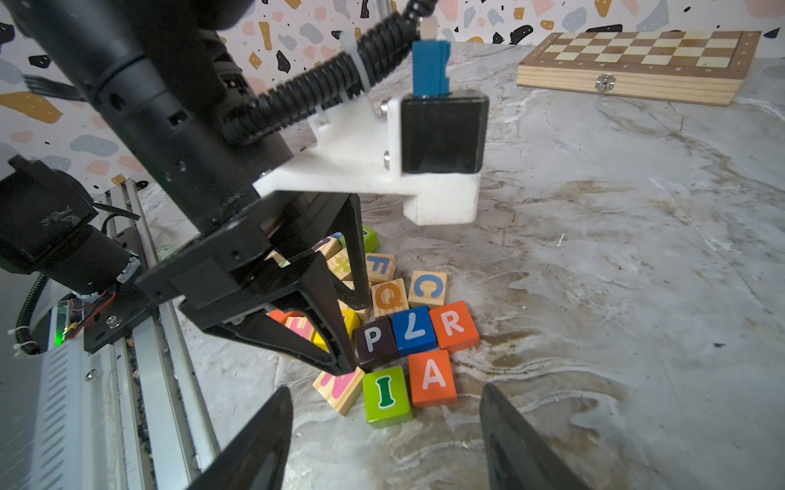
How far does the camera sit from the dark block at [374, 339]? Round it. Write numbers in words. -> twenty-one centimetres
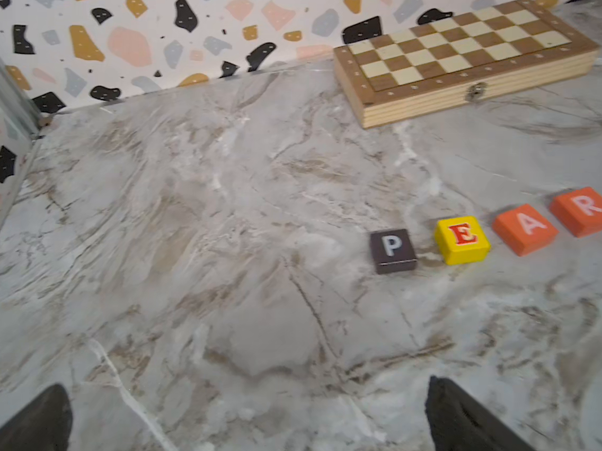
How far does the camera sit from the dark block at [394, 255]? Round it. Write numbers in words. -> twenty-eight centimetres
